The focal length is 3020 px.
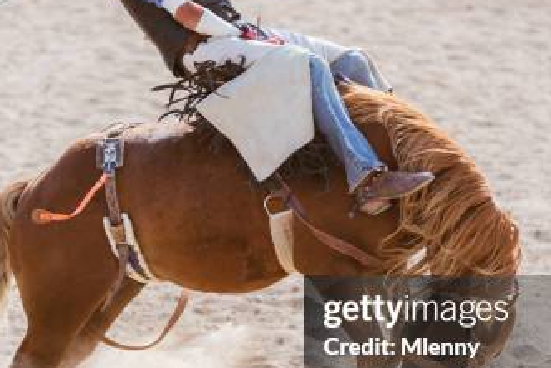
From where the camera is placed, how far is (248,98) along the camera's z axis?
10011 millimetres

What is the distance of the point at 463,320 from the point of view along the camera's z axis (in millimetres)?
9918

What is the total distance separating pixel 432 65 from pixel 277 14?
7.96 ft

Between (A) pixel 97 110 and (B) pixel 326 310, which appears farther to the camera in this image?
(A) pixel 97 110

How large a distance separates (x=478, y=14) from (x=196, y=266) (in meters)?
14.6

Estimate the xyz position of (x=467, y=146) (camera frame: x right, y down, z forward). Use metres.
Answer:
(1.19, -0.23, 18.78)

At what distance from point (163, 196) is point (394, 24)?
45.3 ft

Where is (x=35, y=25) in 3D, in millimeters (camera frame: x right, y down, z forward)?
(-1932, -1277, 24322)

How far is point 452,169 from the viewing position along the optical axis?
9781 millimetres

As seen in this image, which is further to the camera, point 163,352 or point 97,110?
point 97,110

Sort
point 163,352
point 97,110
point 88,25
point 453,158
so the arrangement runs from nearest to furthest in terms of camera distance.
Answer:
point 453,158, point 163,352, point 97,110, point 88,25

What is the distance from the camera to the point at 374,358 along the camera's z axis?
9.90m

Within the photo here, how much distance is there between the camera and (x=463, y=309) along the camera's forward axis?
9941 mm

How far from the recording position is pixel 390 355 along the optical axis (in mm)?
9982

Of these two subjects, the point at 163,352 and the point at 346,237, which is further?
the point at 163,352

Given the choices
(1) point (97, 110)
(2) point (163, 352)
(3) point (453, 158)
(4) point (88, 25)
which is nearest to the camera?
(3) point (453, 158)

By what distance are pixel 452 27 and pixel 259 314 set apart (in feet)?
33.3

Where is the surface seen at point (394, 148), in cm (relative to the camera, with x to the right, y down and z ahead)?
(39, -12, 989)

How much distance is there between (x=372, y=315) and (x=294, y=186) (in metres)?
0.50

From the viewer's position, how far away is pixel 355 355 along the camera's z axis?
1001 cm

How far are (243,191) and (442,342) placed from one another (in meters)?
0.84

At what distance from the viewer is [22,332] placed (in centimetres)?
1388

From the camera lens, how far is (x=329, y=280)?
1004 centimetres
